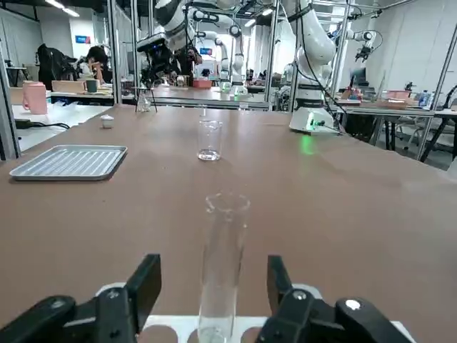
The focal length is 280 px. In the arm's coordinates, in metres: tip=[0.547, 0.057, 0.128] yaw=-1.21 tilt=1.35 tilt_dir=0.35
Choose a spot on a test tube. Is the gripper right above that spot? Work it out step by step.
Test tube: pixel (227, 207)
Going straight down, the gripper lands: below the picture
Offset right in the picture ≈ 0.006 m
Offset up in the picture ≈ -0.029 m, ignoring height (the point only appears above the landing spot because of the viewpoint)
Picture right, in the arm's axes = (cos(yaw), sin(yaw)) = (cos(-1.21), sin(-1.21)) = (0.353, -0.936)
Picture up, in the arm's axes = (-sin(yaw), cos(yaw)) = (0.936, 0.353)
Move = offset right × picture right + offset up × picture up = 0.006 × (0.353, -0.936) + (-0.029) × (0.936, 0.353) = (-0.025, -0.016) m
Goal = tip + move = (0.547, 0.057) + (-0.025, -0.016) = (0.522, 0.041) m
Distance to move = √((-0.025)² + (-0.016)²) = 0.030 m
Lined up (within 0.02 m)? 0.030 ≥ 0.02, so no
